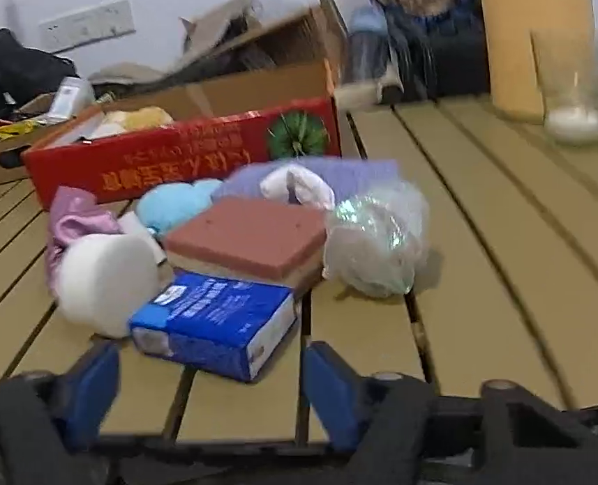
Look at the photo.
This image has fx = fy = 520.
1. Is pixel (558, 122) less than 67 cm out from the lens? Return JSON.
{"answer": true}
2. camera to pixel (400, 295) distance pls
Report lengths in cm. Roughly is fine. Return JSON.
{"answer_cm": 28}
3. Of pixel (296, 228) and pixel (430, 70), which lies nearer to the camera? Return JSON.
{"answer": "pixel (296, 228)"}
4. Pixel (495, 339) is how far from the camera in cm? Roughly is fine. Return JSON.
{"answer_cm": 24}
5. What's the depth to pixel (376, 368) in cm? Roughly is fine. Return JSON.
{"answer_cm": 24}
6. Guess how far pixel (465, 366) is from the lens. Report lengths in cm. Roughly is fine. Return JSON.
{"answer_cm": 23}
